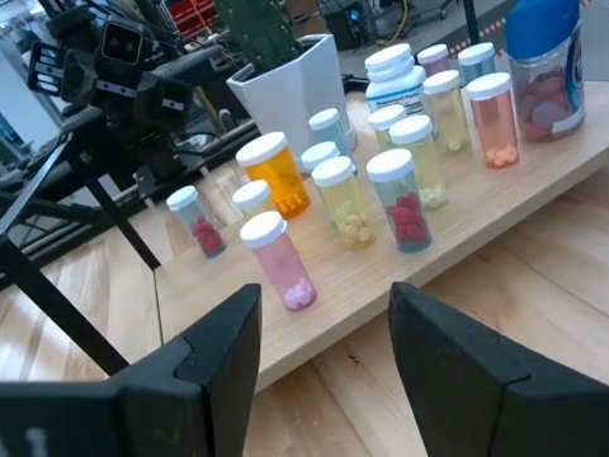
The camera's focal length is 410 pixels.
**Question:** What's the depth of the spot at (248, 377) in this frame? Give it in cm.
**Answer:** Somewhere near 8.6 cm.

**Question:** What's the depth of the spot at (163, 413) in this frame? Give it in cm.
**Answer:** Somewhere near 4.5 cm.

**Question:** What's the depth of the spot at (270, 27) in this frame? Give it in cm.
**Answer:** Somewhere near 49.0 cm.

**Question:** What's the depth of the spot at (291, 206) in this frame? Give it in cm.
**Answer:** Somewhere near 37.6 cm.

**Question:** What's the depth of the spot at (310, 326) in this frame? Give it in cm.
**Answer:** Somewhere near 26.1 cm.

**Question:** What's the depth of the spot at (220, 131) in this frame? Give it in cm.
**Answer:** Somewhere near 79.9 cm.

